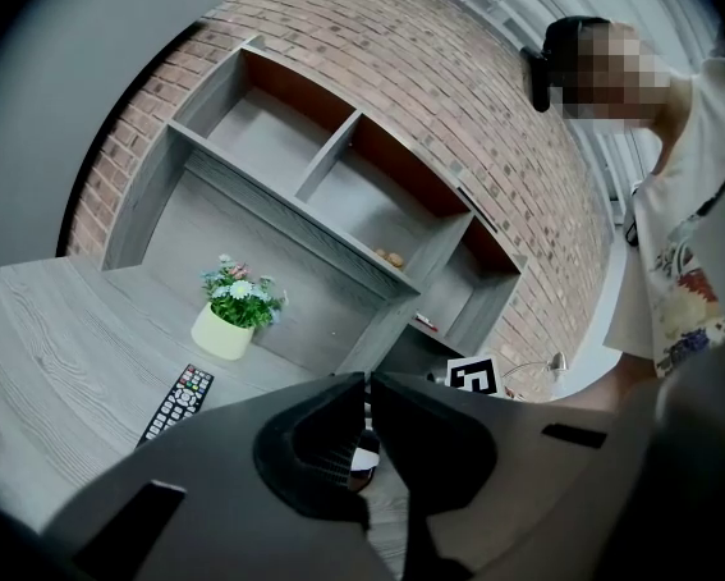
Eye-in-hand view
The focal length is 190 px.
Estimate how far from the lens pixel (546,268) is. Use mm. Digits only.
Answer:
656
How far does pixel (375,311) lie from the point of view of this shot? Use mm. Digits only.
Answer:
508
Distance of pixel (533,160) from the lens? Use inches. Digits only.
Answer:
21
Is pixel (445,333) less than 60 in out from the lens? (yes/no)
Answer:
Yes
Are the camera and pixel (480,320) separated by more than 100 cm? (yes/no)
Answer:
No
